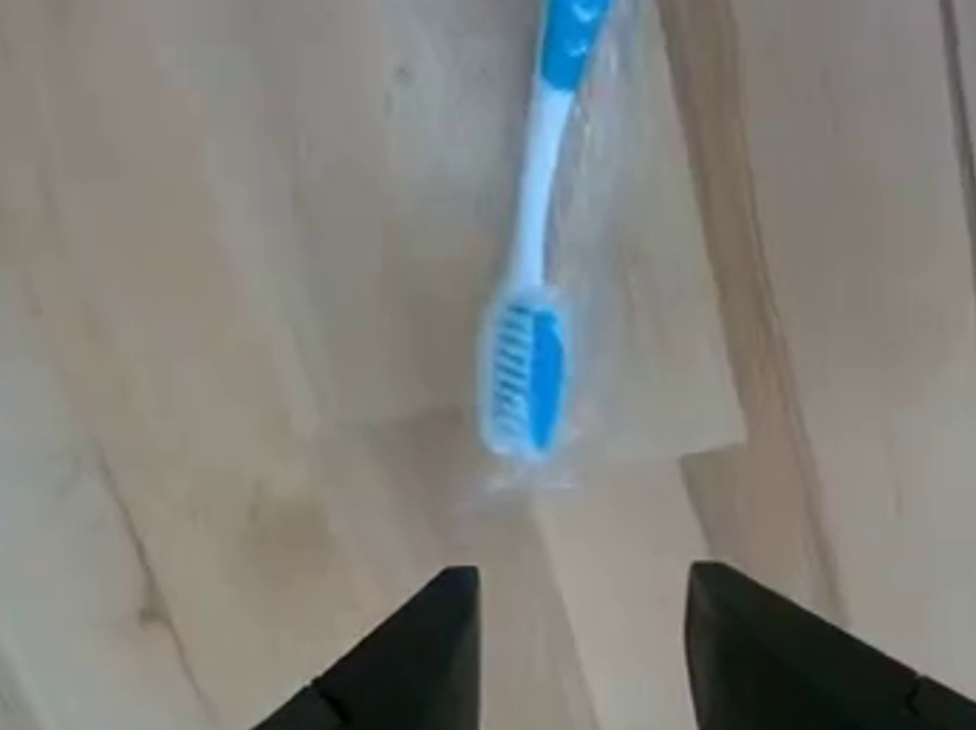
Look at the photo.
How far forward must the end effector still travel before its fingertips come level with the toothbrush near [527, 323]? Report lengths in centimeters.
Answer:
7.1
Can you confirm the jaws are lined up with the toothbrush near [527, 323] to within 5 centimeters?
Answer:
Yes.
